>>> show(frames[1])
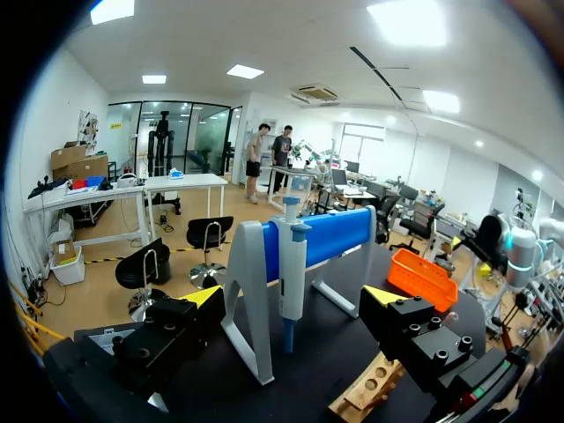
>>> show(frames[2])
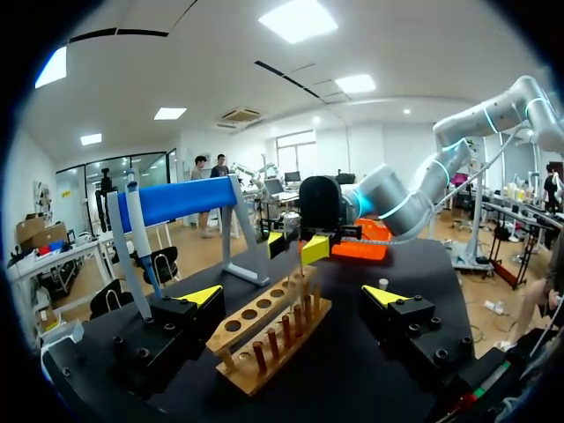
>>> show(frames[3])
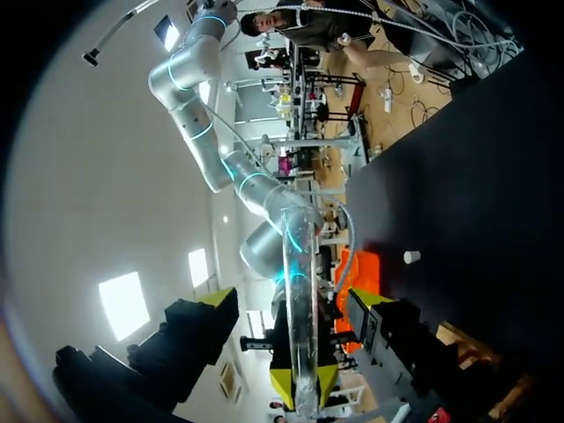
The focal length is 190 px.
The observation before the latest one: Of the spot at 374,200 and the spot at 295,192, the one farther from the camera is the spot at 295,192.
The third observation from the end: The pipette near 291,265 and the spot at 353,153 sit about 630 cm from each other.
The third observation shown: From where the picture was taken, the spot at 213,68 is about 31 cm away.
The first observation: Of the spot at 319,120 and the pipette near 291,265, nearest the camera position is the pipette near 291,265.
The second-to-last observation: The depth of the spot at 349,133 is 489 cm.
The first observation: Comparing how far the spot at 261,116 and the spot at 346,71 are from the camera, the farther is the spot at 261,116.
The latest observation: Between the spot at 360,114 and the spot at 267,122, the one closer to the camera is the spot at 360,114.
